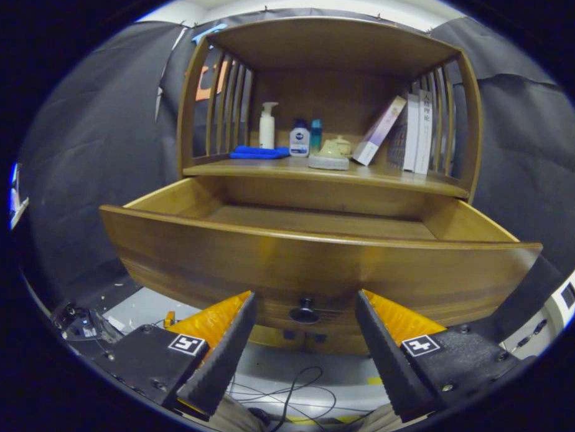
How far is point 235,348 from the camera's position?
3.20 inches

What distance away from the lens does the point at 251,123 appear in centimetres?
61.3

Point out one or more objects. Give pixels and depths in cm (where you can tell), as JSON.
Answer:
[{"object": "small white bottle", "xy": [299, 139], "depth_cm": 56.6}, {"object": "pale teapot", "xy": [343, 146]}, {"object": "countertop", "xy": [392, 177]}, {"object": "blue cloth", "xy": [259, 152], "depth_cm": 50.2}, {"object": "white pump bottle", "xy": [267, 125], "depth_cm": 53.6}]

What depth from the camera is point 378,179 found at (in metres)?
0.28

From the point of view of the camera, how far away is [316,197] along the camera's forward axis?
439mm

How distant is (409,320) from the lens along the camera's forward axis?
8.3 centimetres

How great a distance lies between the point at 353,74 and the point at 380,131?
0.30m

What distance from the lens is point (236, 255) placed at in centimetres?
14.0

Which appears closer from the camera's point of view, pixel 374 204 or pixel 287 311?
pixel 287 311

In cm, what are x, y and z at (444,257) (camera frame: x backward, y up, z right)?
(-10.6, -3.4, 10.9)

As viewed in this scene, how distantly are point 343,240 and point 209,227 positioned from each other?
0.303 feet

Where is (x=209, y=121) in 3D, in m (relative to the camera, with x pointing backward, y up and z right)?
(-0.393, 0.248, -0.189)

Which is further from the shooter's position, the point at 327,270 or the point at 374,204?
the point at 374,204

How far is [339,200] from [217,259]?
0.34 meters

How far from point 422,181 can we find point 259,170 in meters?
0.29

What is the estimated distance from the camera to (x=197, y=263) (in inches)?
6.05

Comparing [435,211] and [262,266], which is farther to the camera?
[435,211]

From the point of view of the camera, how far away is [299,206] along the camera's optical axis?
460 millimetres
